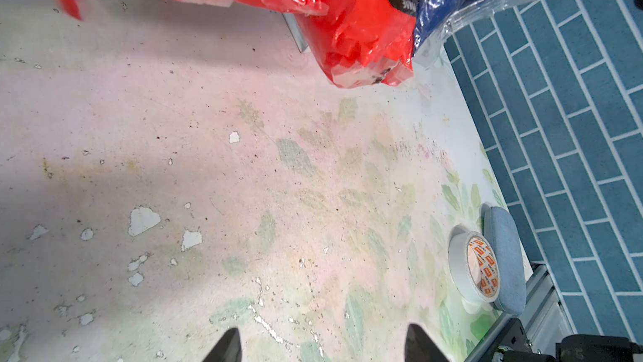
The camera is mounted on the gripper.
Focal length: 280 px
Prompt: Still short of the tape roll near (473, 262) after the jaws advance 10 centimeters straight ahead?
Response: Yes.

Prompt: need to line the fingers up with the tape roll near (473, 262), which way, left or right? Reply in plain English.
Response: Relative to my fingers, the tape roll near (473, 262) is on my right.

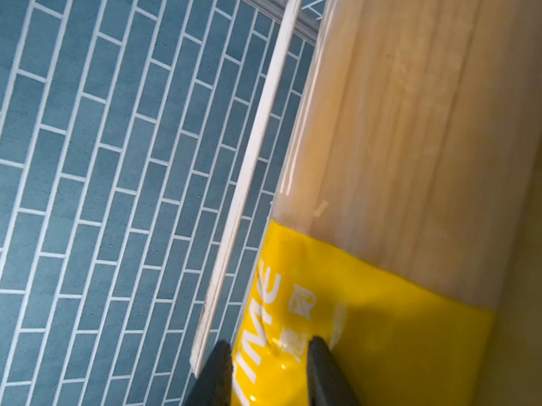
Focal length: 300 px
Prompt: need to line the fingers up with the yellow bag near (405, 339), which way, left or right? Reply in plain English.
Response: Relative to my fingers, the yellow bag near (405, 339) is on my right.

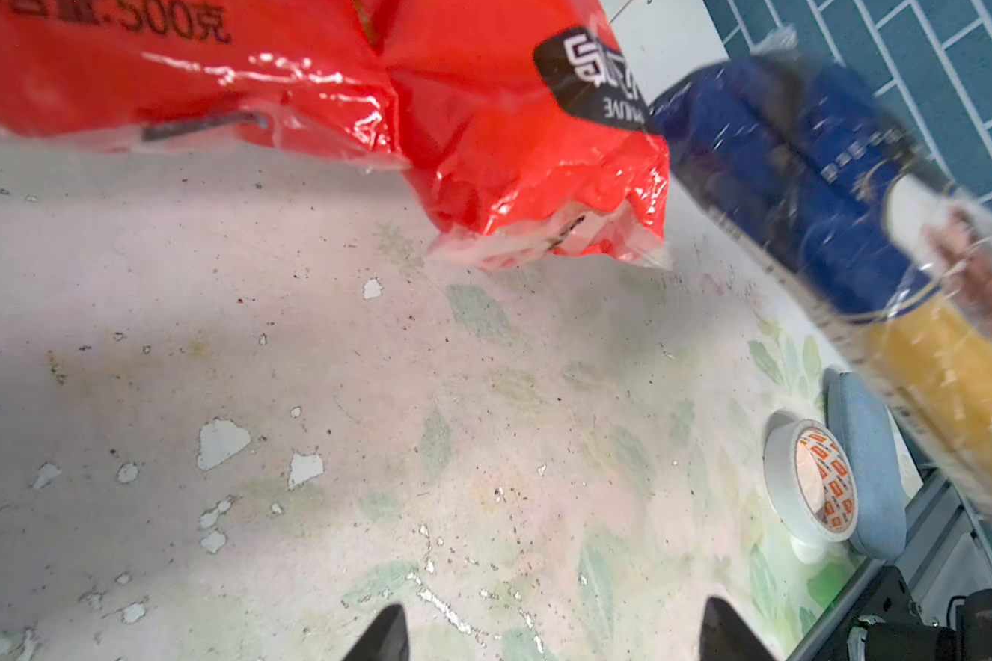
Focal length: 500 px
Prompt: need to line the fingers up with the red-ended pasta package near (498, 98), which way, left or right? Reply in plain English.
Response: Relative to my fingers, the red-ended pasta package near (498, 98) is on my left.

